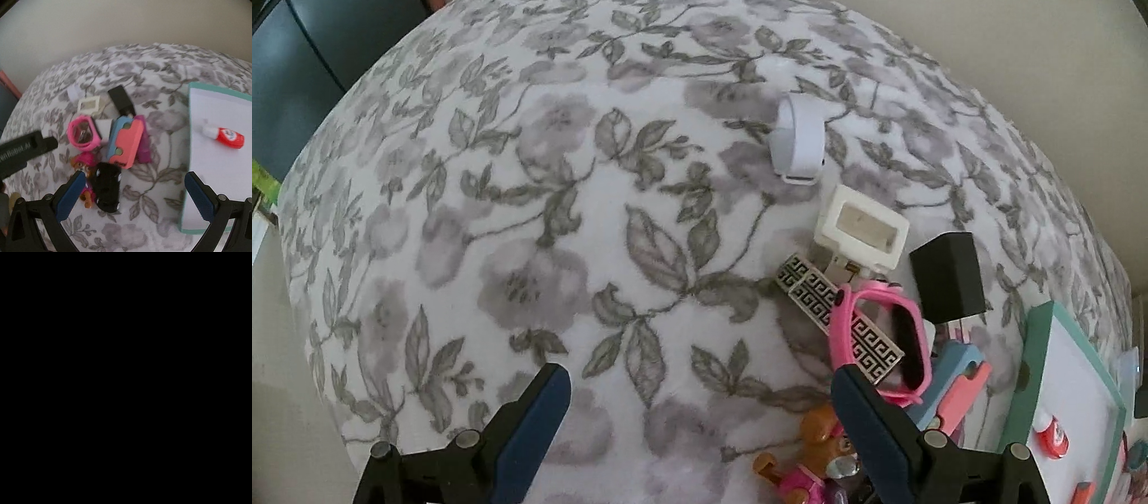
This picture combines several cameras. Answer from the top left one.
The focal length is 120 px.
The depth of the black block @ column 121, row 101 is 18.7 centimeters.
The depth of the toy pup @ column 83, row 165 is 15.5 centimeters.
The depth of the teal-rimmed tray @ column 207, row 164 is 13.4 centimeters.
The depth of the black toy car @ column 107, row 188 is 13.4 centimeters.
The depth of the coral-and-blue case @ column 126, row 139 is 16.0 centimeters.
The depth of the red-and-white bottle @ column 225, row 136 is 12.7 centimeters.
